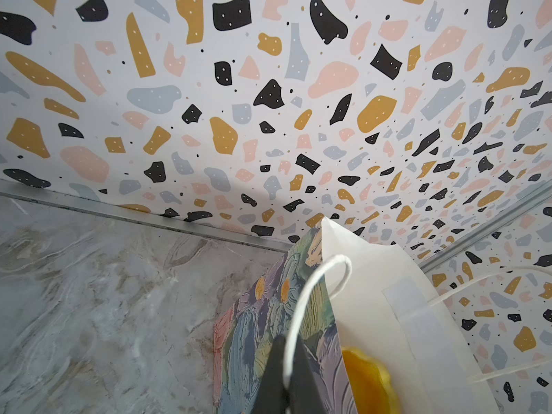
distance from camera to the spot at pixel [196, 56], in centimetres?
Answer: Its depth is about 29.3cm.
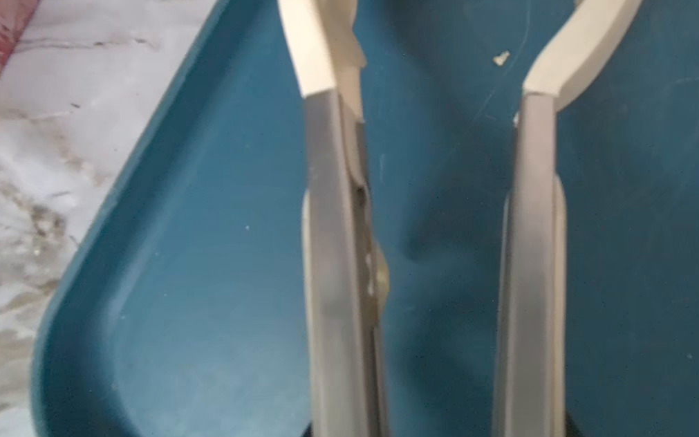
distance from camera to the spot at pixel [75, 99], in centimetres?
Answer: Its depth is about 14.8cm.
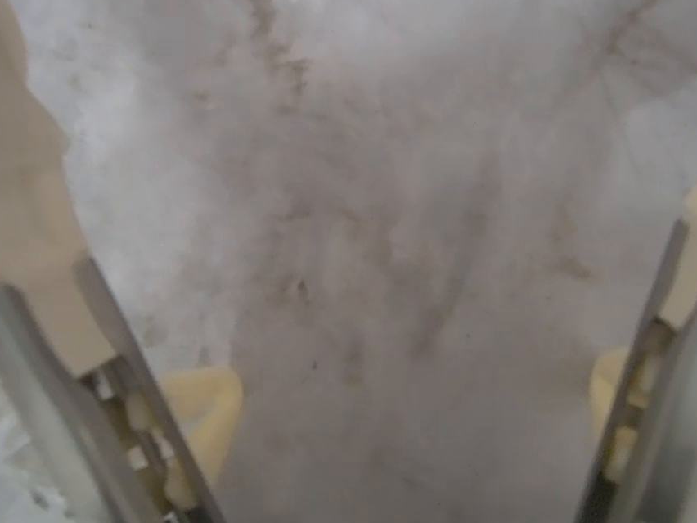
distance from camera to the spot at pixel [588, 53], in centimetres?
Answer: Its depth is about 10.3cm.
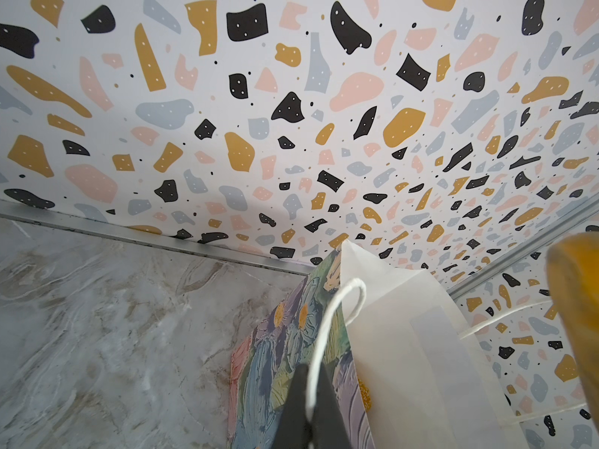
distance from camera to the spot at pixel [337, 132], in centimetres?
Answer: Its depth is about 38.0cm.
